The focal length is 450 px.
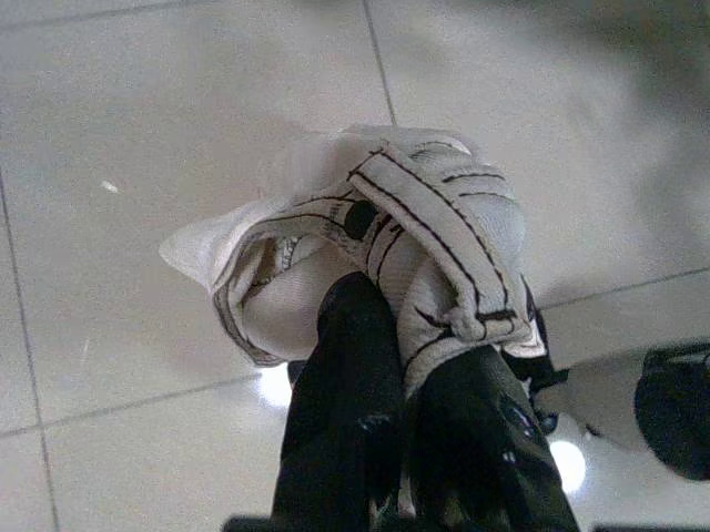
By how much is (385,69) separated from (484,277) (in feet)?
2.331

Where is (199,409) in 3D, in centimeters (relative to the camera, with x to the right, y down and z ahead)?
(-22.2, 19.7, 63.1)

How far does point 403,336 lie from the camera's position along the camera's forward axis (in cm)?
6.5

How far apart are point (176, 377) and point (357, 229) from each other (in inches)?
24.40

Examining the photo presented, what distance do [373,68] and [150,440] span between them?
0.636 metres

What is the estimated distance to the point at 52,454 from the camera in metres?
0.619

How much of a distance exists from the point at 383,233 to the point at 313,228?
0.027 meters

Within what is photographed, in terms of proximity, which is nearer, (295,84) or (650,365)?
(650,365)

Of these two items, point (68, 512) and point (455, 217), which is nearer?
point (455, 217)

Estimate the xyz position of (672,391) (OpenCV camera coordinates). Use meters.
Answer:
(0.235, 0.092, 0.337)

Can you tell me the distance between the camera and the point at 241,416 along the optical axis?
0.635m

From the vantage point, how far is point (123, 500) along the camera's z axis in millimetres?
621

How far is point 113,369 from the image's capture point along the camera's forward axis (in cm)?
62.7

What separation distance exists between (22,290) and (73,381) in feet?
0.482

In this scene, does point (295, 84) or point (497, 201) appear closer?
point (497, 201)

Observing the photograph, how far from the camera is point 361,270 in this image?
85mm

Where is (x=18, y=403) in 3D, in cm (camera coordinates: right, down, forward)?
(-46.7, 18.5, 62.0)

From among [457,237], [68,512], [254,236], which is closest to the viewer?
[457,237]

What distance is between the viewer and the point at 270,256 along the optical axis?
121mm

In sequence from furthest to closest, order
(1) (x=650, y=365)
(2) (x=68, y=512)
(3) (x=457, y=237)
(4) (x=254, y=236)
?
(2) (x=68, y=512)
(1) (x=650, y=365)
(4) (x=254, y=236)
(3) (x=457, y=237)

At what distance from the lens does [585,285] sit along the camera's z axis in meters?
0.696

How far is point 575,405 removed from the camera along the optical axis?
456mm
